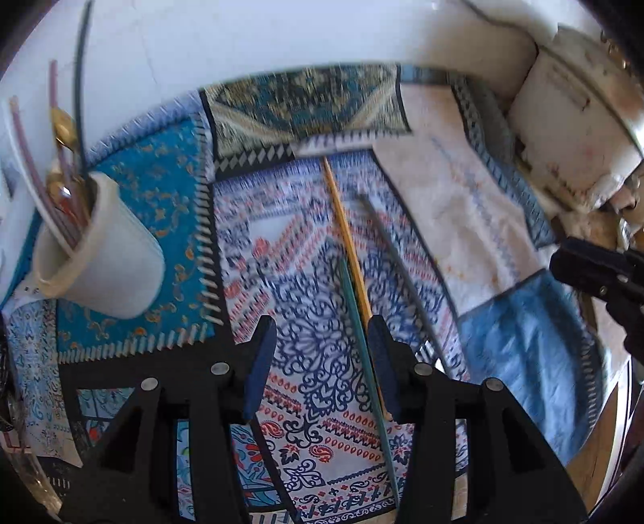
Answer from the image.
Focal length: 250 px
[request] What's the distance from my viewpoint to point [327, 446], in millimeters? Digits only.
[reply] 139
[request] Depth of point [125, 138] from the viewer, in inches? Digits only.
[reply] 7.6
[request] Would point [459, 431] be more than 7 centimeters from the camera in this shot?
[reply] yes
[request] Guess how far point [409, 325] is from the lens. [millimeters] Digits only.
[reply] 174
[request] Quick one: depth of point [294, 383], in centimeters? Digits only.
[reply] 15.7
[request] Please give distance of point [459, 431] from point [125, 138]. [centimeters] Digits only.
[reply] 44.5
